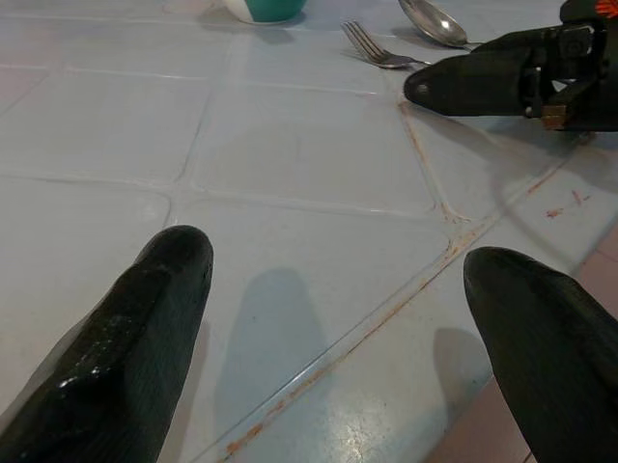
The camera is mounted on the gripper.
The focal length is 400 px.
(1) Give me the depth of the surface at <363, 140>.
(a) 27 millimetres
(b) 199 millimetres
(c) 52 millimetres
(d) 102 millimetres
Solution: b
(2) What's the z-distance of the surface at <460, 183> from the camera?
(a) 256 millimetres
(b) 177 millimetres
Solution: b
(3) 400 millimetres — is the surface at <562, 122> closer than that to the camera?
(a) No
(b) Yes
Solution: b
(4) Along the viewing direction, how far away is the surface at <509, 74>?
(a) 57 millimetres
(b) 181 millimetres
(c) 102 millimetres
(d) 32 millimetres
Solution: b
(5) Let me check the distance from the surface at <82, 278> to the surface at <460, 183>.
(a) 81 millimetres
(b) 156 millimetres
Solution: b
